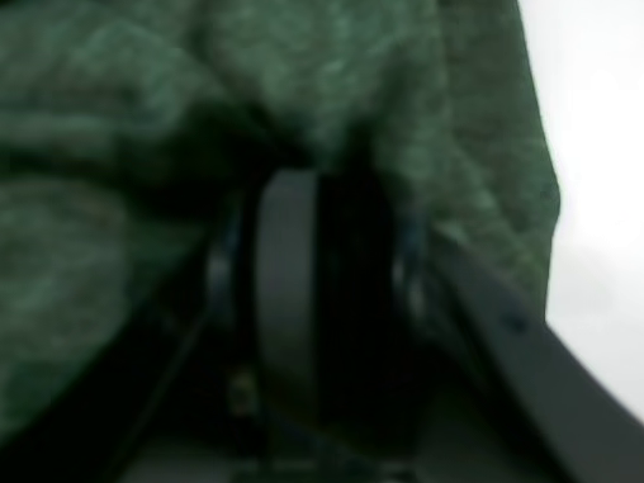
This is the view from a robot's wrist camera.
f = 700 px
A string stretched from pixel (503, 208) to pixel (179, 70) would measure 2 inches.
Pixel (605, 188) lies at a distance from pixel (126, 247) of about 3 inches.
The camera is separated from pixel (588, 174) by 4 inches.
The estimated distance from pixel (588, 174) to pixel (259, 53) is 2 inches.
The depth of pixel (605, 188) is 4 inches.
Seen from the camera, pixel (512, 47) lies at a depth of 4 inches.
Pixel (179, 70) is at a depth of 4 inches.
Pixel (503, 208) sits 4 inches from the camera.
